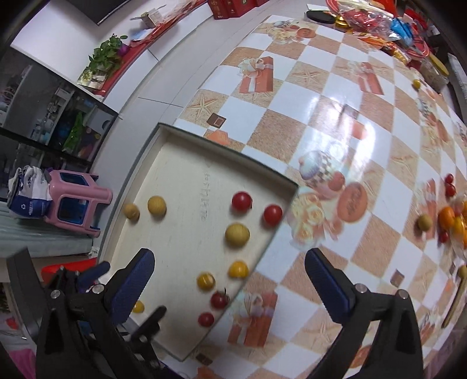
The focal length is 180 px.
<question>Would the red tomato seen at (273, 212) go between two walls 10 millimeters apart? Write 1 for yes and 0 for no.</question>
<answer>0</answer>
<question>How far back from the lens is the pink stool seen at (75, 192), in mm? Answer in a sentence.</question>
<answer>From the viewpoint of this photo, the pink stool seen at (75, 192) is 800 millimeters away.</answer>
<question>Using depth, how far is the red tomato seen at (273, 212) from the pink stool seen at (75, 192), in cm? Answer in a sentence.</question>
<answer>The distance of the red tomato seen at (273, 212) from the pink stool seen at (75, 192) is about 116.3 centimeters.</answer>
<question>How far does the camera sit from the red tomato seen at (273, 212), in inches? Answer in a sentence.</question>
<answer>The distance from the camera to the red tomato seen at (273, 212) is 7.4 inches.</answer>
